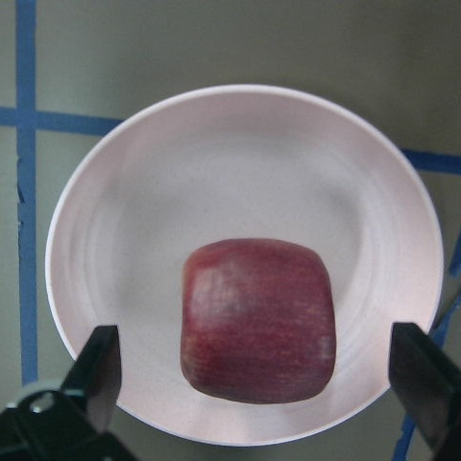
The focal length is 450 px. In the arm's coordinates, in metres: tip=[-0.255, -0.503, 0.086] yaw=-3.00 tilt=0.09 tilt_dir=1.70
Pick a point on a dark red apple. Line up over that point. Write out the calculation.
Dark red apple: at (258, 345)
Where the gripper would land: (251, 315)
Offset right in the image ≈ 0.003 m
Offset up in the image ≈ -0.010 m
Image right, in the arm's axes = (cos(yaw), sin(yaw)) = (cos(-3.00), sin(-3.00)) = (-0.990, -0.141)
Image up, in the arm's axes = (-sin(yaw), cos(yaw)) = (0.141, -0.990)
Move = offset right × image right + offset up × image up = 0.003 × (-0.990, -0.141) + (-0.010) × (0.141, -0.990) = (-0.004, 0.009) m
Target = tip + move = (-0.255, -0.503) + (-0.004, 0.009) = (-0.259, -0.494) m
Length of the move = √((-0.004)² + 0.009²) = 0.010 m
Lined up before moving (within 0.02 m)? 0.010 < 0.02, so yes
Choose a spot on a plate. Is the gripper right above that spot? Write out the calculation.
Plate: at (216, 163)
Where the gripper would land: (251, 315)
Offset right in the image ≈ -0.014 m
Offset up in the image ≈ 0.049 m
Image right, in the arm's axes = (cos(yaw), sin(yaw)) = (cos(-3.00), sin(-3.00)) = (-0.990, -0.141)
Image up, in the arm's axes = (-sin(yaw), cos(yaw)) = (0.141, -0.990)
Move = offset right × image right + offset up × image up = -0.014 × (-0.990, -0.141) + 0.049 × (0.141, -0.990) = (0.021, -0.047) m
Target = tip + move = (-0.255, -0.503) + (0.021, -0.047) = (-0.234, -0.550) m
Length of the move = √(0.021² + (-0.047)²) = 0.051 m
Lined up (within 0.02 m)? 0.051 ≥ 0.02, so no
